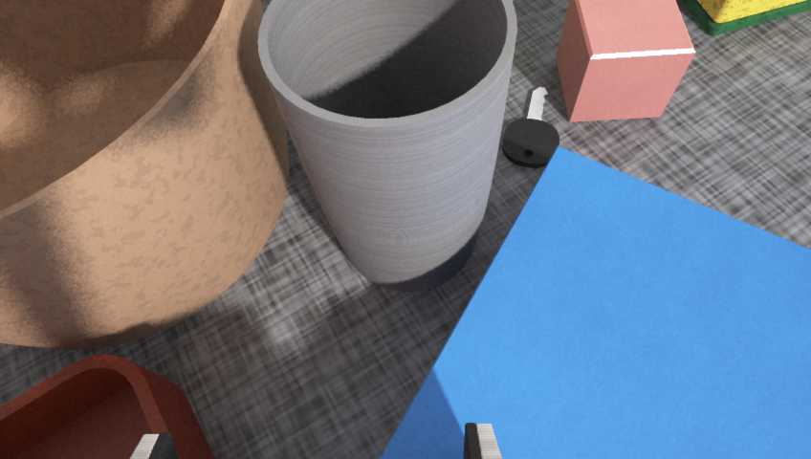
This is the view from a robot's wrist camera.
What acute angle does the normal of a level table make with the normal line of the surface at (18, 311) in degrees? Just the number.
85
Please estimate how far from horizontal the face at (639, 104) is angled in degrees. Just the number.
90
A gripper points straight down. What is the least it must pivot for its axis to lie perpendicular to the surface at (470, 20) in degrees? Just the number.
90
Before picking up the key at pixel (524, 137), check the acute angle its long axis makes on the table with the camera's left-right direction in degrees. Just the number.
74
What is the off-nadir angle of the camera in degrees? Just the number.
28
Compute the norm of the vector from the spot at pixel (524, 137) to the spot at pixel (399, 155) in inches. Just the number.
4.6
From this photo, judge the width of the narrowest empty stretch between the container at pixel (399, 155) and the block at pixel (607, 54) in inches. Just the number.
2.1
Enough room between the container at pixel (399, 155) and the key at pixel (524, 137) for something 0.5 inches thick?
yes
